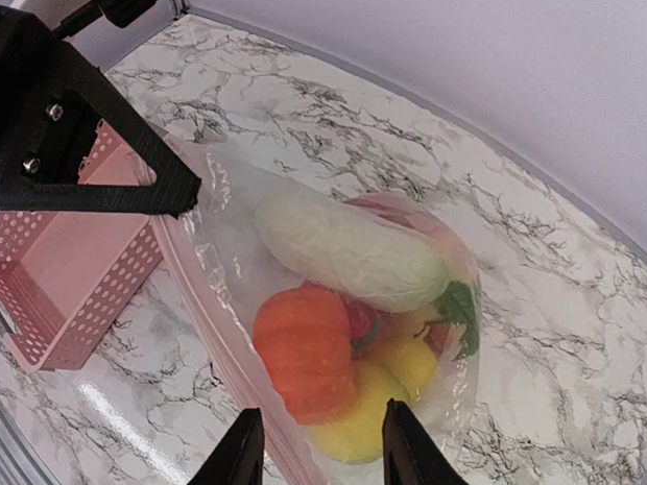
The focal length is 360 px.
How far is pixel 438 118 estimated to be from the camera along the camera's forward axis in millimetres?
503

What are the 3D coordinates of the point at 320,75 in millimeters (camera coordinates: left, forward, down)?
(3, 531, -265)

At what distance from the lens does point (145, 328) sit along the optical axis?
1.183ft

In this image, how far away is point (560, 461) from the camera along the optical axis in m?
0.306

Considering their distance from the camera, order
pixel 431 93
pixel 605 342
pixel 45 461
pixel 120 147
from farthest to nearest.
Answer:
pixel 431 93, pixel 120 147, pixel 605 342, pixel 45 461

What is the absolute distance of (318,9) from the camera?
51.2 cm

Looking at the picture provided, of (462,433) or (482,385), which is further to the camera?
(482,385)

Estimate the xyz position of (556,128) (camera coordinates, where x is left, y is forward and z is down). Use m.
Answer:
(-0.332, 0.420, -0.160)

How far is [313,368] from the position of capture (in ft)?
0.583

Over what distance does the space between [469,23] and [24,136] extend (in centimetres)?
48.9

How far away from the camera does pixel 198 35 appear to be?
582mm

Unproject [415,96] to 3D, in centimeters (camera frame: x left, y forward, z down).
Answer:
(-14.6, 52.0, -22.8)

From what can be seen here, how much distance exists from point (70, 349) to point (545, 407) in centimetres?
52.9

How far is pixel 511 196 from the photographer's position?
44.9 centimetres

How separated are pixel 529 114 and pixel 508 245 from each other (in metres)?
0.196

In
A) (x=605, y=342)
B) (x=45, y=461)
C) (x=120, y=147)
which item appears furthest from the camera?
(x=120, y=147)

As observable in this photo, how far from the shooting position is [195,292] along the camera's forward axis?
127 millimetres

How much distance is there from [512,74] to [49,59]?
0.502 meters

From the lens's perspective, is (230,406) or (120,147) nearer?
(230,406)

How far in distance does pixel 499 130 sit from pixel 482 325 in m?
0.304

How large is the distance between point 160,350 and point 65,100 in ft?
1.030

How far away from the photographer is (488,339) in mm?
368
